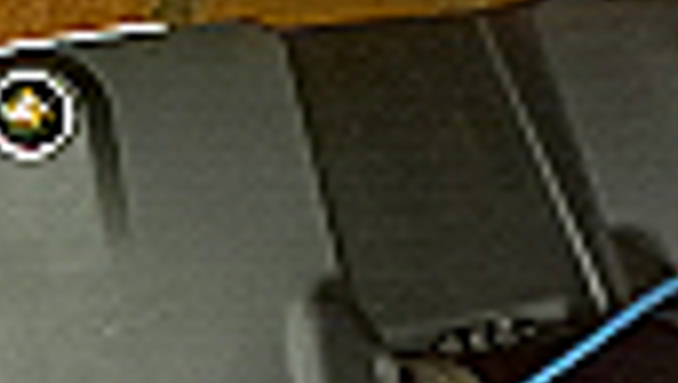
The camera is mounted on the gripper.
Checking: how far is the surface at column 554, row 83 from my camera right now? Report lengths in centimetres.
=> It's about 54.8 cm away.
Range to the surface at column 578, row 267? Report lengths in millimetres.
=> Close to 531 mm.
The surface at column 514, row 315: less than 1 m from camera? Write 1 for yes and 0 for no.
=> 1
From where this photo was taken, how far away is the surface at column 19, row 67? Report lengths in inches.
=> About 16.8 in from the camera.
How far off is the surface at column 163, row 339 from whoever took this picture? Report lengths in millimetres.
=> Roughly 412 mm.
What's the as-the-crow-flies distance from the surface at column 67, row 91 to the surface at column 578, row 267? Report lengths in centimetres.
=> It comes to 36.3 cm.
